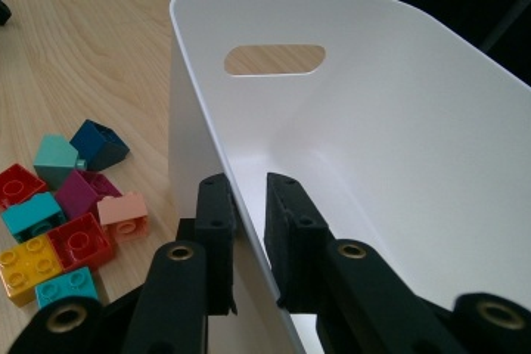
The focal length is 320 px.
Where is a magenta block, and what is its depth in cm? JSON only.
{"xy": [87, 186], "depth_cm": 22.6}
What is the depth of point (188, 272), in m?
0.065
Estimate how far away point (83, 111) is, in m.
0.314
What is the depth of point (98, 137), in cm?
25.6
